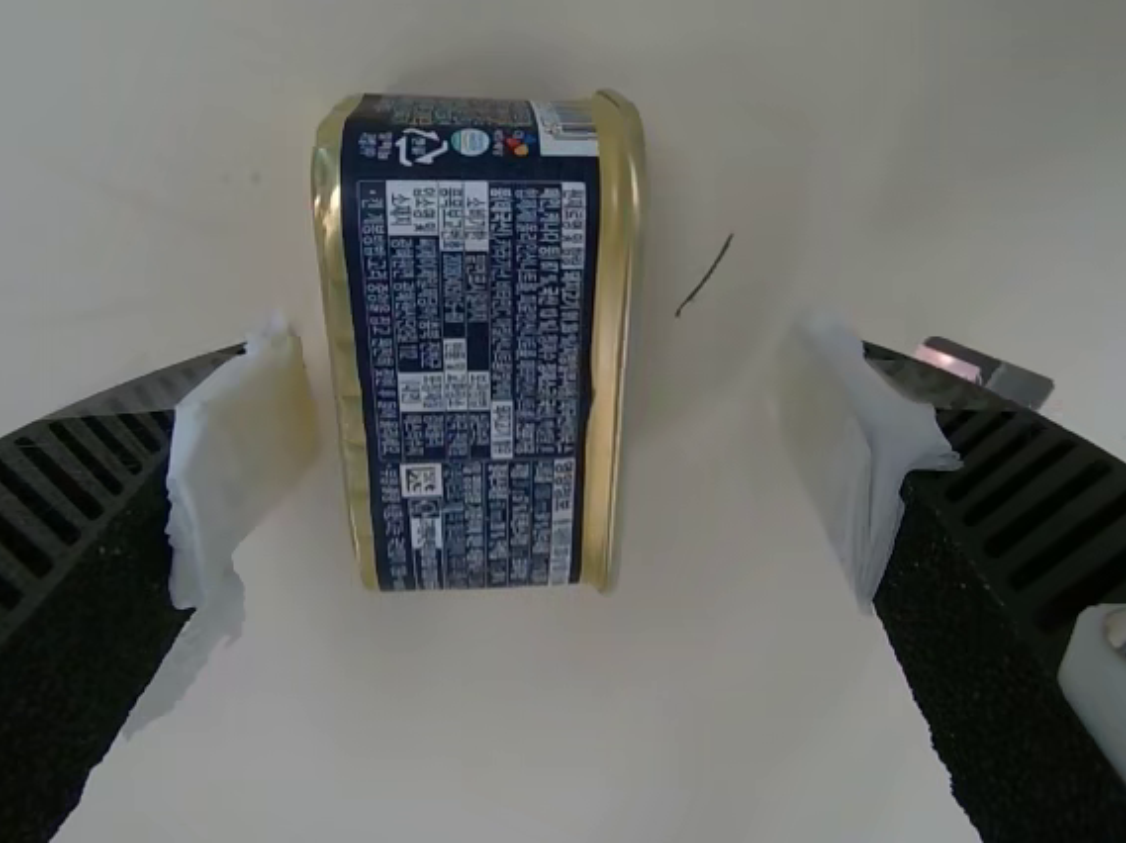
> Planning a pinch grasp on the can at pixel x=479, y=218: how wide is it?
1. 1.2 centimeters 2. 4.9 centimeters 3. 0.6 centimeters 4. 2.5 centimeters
2. 4.9 centimeters
